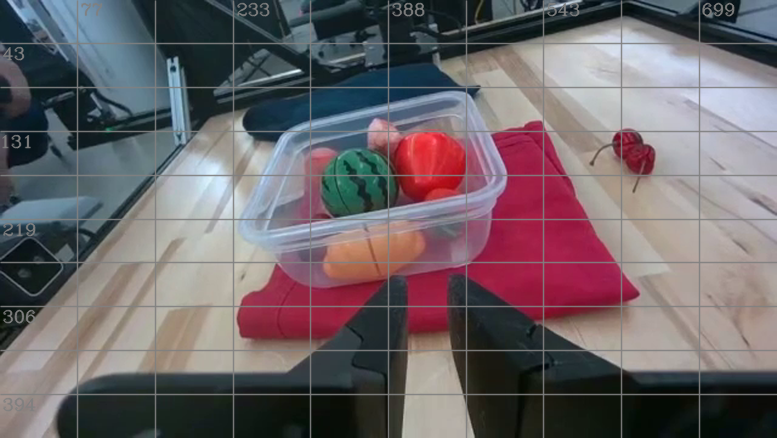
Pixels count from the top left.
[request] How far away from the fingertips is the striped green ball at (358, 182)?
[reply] Around 19.1 cm.
